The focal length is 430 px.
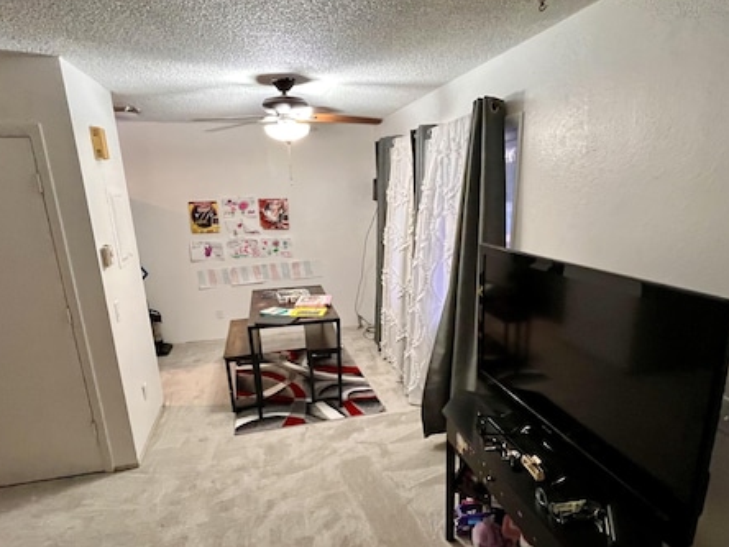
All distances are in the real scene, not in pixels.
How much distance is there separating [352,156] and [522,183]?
283cm

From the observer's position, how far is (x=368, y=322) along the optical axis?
4.96 m

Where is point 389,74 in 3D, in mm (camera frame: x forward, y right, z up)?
(2720, 156, 1174)

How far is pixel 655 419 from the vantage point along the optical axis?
3.64 feet

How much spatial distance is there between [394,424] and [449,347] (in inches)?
30.3

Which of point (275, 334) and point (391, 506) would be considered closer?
point (391, 506)

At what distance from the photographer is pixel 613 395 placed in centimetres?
125

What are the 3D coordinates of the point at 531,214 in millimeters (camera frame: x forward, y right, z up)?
(2164, 823, 280)

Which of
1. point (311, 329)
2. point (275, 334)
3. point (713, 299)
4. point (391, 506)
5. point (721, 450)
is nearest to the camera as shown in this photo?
point (713, 299)

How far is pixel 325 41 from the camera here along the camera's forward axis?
206 cm

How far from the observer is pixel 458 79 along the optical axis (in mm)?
2832

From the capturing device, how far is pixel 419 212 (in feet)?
10.3

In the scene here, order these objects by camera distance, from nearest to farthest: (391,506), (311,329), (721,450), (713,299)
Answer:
1. (713,299)
2. (721,450)
3. (391,506)
4. (311,329)

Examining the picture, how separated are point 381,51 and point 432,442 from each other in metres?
2.26

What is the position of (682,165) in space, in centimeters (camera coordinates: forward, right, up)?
(135, 97, 32)

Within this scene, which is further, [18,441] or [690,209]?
[18,441]

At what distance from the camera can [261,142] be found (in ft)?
15.0

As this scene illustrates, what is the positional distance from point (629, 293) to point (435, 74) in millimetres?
2026

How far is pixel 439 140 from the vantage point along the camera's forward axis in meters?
2.82

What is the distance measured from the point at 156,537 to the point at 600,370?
210 cm

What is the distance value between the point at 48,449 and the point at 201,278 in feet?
7.88

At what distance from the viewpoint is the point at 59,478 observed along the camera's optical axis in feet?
8.14

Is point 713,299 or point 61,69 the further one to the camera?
point 61,69
